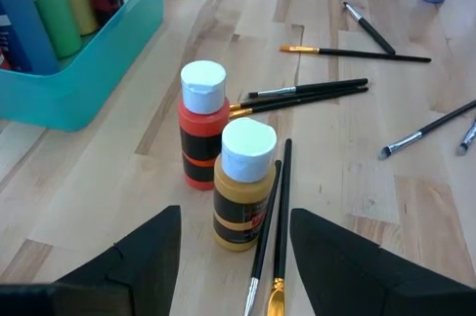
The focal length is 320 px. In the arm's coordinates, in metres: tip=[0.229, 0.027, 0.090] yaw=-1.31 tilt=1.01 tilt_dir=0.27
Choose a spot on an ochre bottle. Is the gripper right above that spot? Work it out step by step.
Ochre bottle: at (245, 166)
Going straight down, the gripper lands at: (227, 307)
Offset right in the image ≈ 0.008 m
Offset up in the image ≈ 0.045 m
Image right, in the arm's axes = (cos(yaw), sin(yaw)) = (cos(-1.31), sin(-1.31)) = (0.258, -0.966)
Image up, in the arm's axes = (-sin(yaw), cos(yaw)) = (0.966, 0.258)
Move = offset right · image right + offset up · image up = 0.008 · (0.258, -0.966) + 0.045 · (0.966, 0.258) = (0.046, 0.004) m
Goal = tip + move = (0.229, 0.027) + (0.046, 0.004) = (0.275, 0.031) m
Length of the move = √(0.046² + 0.004²) = 0.046 m
Lined up (within 0.02 m)? 0.046 ≥ 0.02, so no
